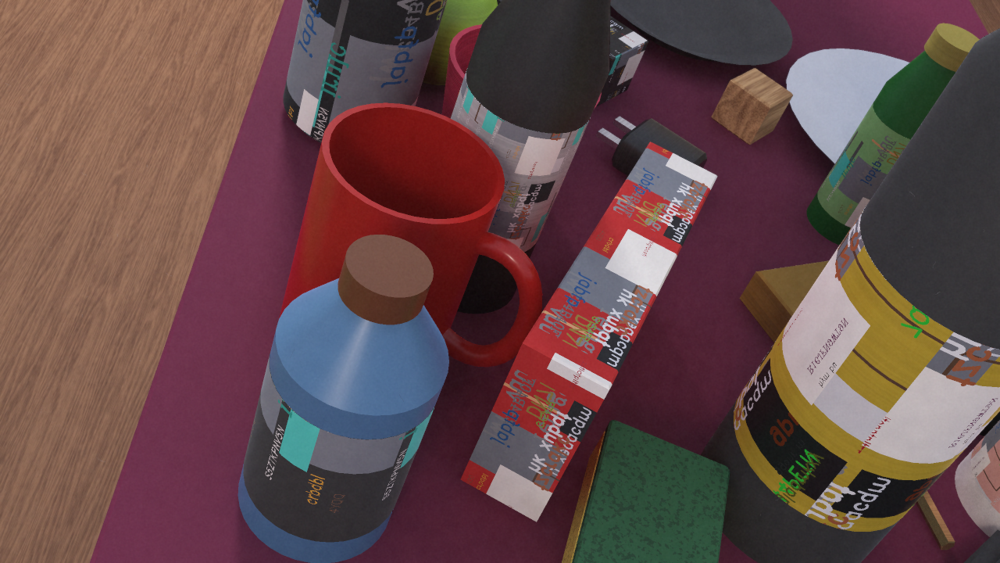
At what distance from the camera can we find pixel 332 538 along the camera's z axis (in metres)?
0.431

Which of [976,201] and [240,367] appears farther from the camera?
[240,367]

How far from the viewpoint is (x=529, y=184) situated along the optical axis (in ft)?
1.688

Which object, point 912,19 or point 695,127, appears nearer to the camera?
point 695,127

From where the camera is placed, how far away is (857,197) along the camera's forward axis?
0.690m

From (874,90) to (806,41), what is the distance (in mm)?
76

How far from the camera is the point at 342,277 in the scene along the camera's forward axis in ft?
1.234

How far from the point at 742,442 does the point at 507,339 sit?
0.370 ft

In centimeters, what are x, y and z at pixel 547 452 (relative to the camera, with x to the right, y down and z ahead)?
(1.9, 6.9, 46.1)

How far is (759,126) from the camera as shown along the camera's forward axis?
75.7 centimetres

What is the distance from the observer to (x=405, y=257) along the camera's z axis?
383 mm

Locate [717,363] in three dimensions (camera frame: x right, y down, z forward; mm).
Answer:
(115, 43, 597)

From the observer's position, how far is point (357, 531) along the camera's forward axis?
434 mm

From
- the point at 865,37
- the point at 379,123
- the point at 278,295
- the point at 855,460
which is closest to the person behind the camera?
the point at 855,460

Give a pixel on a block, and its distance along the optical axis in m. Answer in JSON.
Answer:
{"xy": [751, 105], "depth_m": 0.755}

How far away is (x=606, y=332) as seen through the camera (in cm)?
45.1

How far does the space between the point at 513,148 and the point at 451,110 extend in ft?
0.359

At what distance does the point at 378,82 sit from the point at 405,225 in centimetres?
17.8
